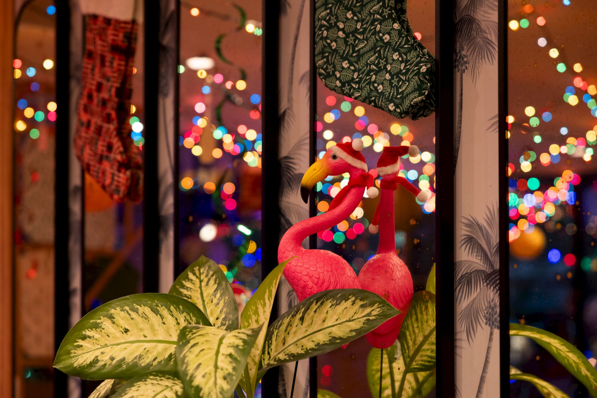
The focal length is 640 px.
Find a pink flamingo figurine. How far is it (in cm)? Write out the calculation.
Pixel: (387, 256)
Edges: (385, 348), (394, 147)
Apparent size = √((394 - 385)² + (348 - 147)²) = 201 px
Real size ≈ 33.7 cm
Depth = focal length × real size / apparent size = 640 × 33.7 / 201 = 107.3 cm
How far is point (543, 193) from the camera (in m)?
0.963
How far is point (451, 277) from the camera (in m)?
1.044
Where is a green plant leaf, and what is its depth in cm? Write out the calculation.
Pixel: (126, 337)
Edges: (53, 364), (198, 309)
Apparent size = √((198 - 53)² + (364 - 309)²) = 155 px
Real size ≈ 21.2 cm
Depth = focal length × real size / apparent size = 640 × 21.2 / 155 = 87.5 cm
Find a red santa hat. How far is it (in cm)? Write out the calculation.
Pixel: (394, 158)
Edges: (377, 170), (415, 145)
Apparent size = √((415 - 377)² + (170 - 145)²) = 45 px
Real size ≈ 7.6 cm
Depth = focal length × real size / apparent size = 640 × 7.6 / 45 = 108.1 cm
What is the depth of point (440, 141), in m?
1.027
